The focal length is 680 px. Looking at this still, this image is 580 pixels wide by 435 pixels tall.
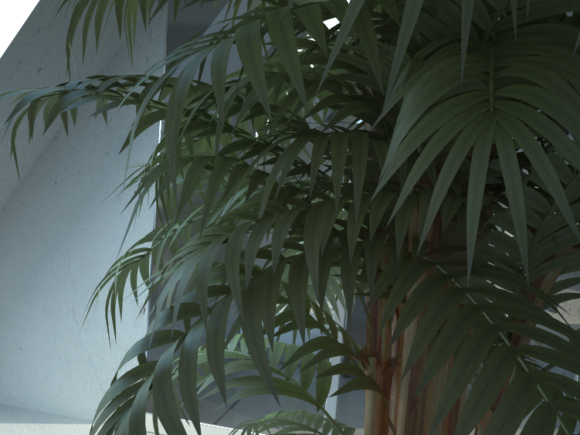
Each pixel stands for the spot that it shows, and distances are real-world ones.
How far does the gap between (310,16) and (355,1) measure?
0.46 feet

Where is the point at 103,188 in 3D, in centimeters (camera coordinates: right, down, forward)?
(-57, -9, 208)

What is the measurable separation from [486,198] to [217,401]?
1.61 m

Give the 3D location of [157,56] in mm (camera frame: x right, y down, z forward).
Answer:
(-390, -474, 2024)

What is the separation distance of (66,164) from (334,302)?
1.34m

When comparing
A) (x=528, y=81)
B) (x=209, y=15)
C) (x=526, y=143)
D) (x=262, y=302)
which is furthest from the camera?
(x=209, y=15)

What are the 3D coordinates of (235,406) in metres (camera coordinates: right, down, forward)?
(-0.16, 0.56, 2.01)

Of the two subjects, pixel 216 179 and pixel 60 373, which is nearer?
pixel 216 179

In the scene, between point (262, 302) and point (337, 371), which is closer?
point (262, 302)

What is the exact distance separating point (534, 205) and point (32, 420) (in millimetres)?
1933

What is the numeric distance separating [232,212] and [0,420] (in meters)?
1.81

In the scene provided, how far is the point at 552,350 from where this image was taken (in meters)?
0.50

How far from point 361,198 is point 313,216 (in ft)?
0.14

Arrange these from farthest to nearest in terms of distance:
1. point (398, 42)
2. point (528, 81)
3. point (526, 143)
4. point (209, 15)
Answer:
point (209, 15) > point (528, 81) > point (526, 143) > point (398, 42)

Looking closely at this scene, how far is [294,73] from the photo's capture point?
427 mm

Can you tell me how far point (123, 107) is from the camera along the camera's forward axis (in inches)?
80.9

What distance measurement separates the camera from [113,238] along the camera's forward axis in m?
2.08

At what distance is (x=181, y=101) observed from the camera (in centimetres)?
40

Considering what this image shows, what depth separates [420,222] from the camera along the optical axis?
21.1 inches

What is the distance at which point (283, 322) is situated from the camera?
0.69 meters

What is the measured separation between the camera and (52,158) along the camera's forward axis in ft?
6.95

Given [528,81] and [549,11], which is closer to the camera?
[549,11]

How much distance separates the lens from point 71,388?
2.14m
